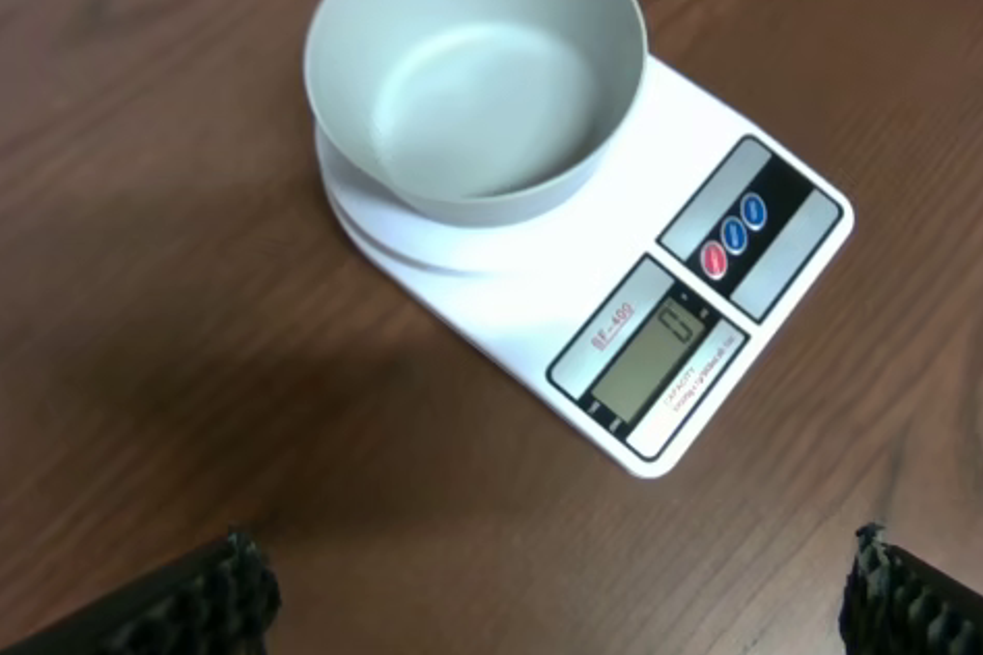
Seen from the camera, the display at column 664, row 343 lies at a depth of 10.7 inches.
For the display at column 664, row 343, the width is 0.8 inches.
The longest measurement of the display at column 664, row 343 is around 2.0 inches.
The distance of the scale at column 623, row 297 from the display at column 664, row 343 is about 1.0 inches.
